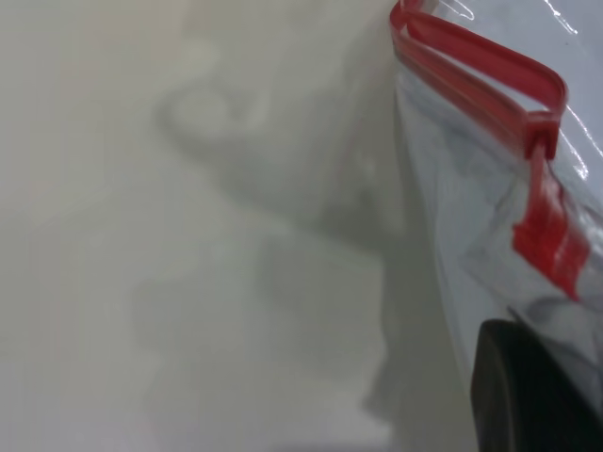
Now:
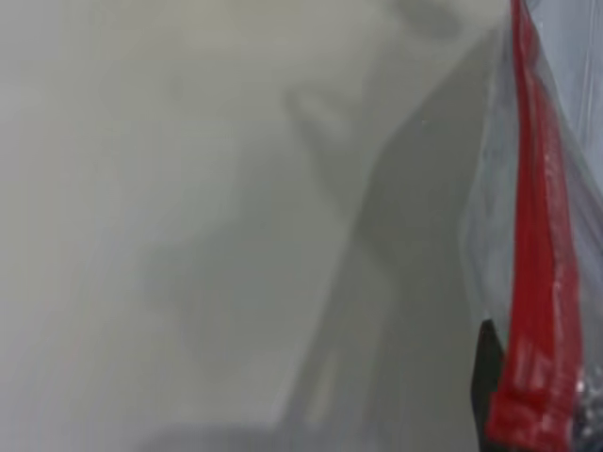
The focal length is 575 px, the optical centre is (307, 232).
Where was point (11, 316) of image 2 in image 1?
out of view
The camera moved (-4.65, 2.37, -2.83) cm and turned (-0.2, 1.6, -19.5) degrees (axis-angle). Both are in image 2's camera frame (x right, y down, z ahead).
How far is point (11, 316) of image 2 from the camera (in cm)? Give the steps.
Same point in image 1: out of view, so can't triangulate
Depth by eye ~ 23.7 cm
